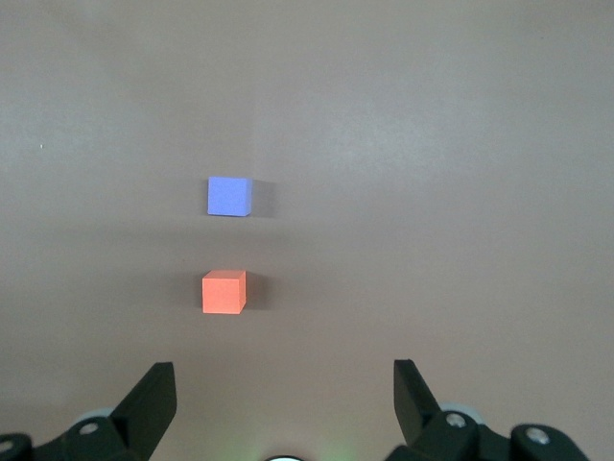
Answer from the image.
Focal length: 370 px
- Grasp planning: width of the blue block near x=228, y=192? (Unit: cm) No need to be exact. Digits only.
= 7
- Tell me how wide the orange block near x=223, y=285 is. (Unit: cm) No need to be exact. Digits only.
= 7
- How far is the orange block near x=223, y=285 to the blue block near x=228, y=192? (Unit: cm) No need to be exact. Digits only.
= 16
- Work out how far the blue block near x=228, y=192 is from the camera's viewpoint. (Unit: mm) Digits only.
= 597
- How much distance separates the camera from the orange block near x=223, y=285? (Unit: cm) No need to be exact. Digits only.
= 62
